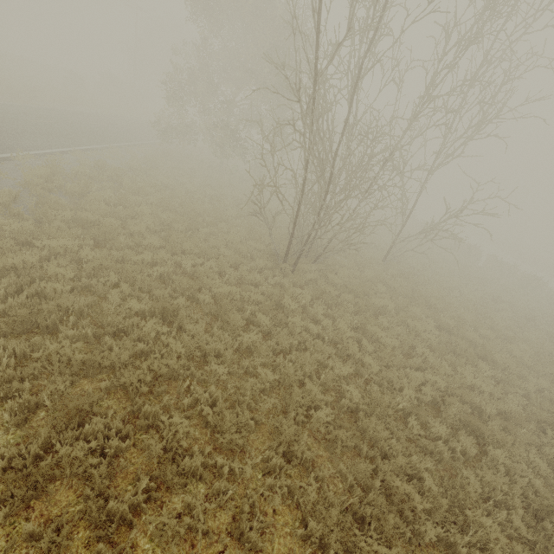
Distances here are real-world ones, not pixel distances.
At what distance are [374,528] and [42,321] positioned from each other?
263 inches

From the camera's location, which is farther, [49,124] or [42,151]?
[49,124]

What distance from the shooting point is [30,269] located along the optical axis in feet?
21.2

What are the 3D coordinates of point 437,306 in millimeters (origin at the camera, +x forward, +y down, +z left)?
(12625, 1361, -7319)

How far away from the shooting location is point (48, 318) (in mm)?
5445

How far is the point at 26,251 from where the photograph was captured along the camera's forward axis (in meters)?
6.68

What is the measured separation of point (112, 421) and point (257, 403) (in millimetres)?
2550

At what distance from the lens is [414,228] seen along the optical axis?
3209 cm

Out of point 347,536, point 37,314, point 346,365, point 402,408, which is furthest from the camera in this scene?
point 346,365

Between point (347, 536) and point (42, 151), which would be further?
point (42, 151)

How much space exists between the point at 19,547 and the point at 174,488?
1634 millimetres

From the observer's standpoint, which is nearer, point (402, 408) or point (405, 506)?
point (405, 506)

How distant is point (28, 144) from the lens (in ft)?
42.3

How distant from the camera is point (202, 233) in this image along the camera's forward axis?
1141cm

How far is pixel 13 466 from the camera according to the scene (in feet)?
11.1

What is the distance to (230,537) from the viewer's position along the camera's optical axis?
377cm

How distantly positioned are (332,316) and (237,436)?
225 inches

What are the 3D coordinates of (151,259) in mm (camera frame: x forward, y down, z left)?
(8391, -538, 3815)

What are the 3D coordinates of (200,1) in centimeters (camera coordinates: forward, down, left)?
(1639, -1631, 453)

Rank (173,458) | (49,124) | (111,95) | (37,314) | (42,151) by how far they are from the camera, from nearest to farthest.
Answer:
1. (173,458)
2. (37,314)
3. (42,151)
4. (49,124)
5. (111,95)
